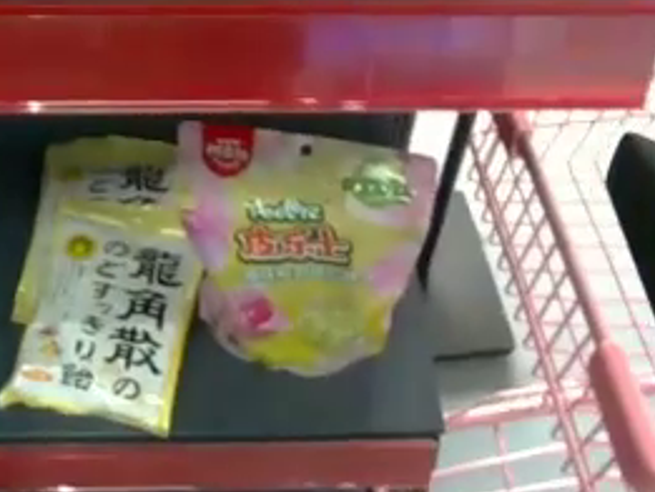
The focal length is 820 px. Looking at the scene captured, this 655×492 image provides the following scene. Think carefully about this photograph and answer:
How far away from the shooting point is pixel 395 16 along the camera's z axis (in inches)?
10.99

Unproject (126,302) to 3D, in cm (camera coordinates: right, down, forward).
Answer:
(-16.1, 4.5, 64.3)

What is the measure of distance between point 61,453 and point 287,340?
19.0 centimetres

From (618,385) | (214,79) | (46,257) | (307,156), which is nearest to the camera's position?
(214,79)

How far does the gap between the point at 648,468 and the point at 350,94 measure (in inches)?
9.73

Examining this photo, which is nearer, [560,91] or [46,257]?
[560,91]

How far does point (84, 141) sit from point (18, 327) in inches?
7.45

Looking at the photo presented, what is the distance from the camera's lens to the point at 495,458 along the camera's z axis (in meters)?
1.144

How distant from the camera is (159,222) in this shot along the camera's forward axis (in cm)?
68.7

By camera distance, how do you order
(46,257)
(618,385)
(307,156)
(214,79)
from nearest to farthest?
1. (214,79)
2. (618,385)
3. (307,156)
4. (46,257)

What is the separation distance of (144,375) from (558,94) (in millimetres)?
414

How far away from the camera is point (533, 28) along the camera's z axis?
0.288 m

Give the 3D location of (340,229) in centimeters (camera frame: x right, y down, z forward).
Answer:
(0.6, -1.1, 55.0)

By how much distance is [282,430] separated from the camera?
0.630 metres

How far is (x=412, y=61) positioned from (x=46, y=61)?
0.418ft

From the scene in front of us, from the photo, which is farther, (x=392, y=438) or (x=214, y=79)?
(x=392, y=438)

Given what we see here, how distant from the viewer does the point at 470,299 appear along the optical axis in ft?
4.159

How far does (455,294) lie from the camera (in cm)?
127.1

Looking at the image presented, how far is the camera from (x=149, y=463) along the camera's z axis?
0.626 meters

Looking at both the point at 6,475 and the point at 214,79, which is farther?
the point at 6,475

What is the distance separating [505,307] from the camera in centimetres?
128.6

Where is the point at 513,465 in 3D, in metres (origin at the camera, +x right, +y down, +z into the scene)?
(0.237, 0.287, 1.142)

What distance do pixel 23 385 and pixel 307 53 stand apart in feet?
1.401
